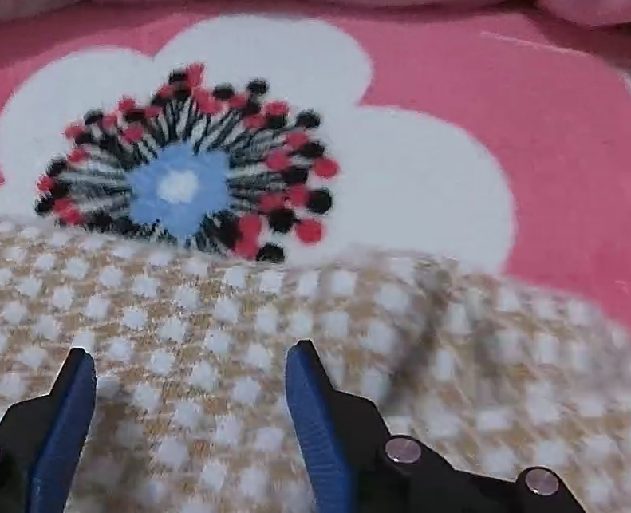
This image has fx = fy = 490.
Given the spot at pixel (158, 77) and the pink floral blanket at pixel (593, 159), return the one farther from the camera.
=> The spot at pixel (158, 77)
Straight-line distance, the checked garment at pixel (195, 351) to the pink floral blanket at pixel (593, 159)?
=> 17.8 cm
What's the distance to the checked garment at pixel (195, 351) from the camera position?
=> 13.4 cm
